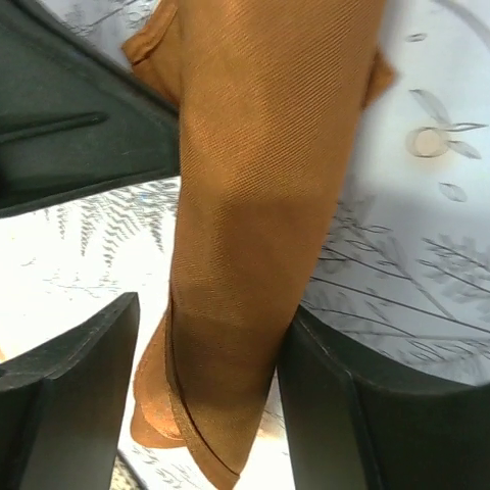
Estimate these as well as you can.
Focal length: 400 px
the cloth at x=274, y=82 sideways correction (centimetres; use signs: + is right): 1.5
